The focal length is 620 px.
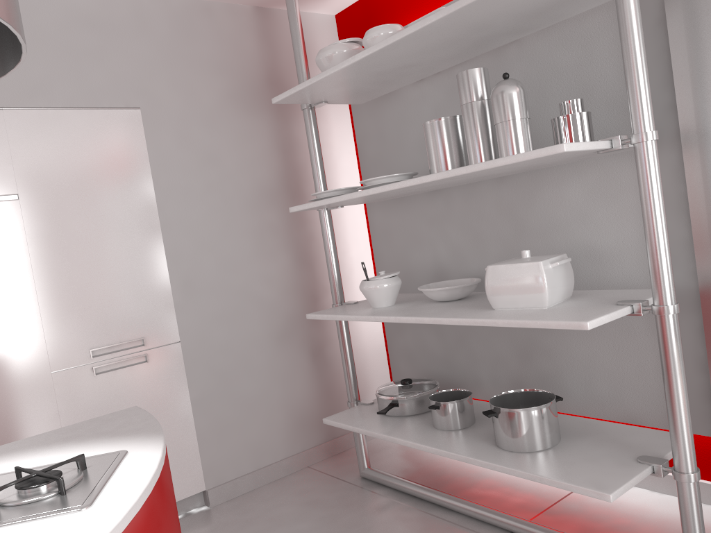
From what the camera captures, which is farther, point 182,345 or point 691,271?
point 182,345

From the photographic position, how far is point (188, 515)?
3.07 metres

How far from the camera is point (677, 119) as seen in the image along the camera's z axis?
6.65 ft

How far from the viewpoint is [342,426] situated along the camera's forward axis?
9.25ft

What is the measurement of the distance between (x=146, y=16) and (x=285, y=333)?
1789mm

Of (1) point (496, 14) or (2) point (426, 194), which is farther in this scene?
(2) point (426, 194)

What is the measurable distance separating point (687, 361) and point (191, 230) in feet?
7.51

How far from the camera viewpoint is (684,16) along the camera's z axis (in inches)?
74.6

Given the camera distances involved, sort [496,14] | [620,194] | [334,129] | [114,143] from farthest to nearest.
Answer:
[334,129] → [114,143] → [620,194] → [496,14]

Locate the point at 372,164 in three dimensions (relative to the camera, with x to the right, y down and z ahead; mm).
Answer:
(90, -542, 3257)

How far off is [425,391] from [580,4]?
168 centimetres

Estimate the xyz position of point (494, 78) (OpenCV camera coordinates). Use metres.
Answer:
(0.58, -0.78, 2.57)

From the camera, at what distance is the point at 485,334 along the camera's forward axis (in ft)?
9.27

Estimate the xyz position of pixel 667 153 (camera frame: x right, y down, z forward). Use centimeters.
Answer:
(105, -38, 207)

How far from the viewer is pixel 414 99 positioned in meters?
2.94

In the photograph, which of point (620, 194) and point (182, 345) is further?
point (182, 345)

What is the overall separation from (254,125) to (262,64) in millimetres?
357

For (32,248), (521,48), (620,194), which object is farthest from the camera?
(32,248)

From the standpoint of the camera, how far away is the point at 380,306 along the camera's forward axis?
2.72 metres

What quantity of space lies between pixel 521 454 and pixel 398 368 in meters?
1.24

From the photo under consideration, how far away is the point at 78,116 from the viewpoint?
284cm

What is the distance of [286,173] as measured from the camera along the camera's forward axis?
11.5 feet

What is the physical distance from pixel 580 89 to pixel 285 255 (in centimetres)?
182
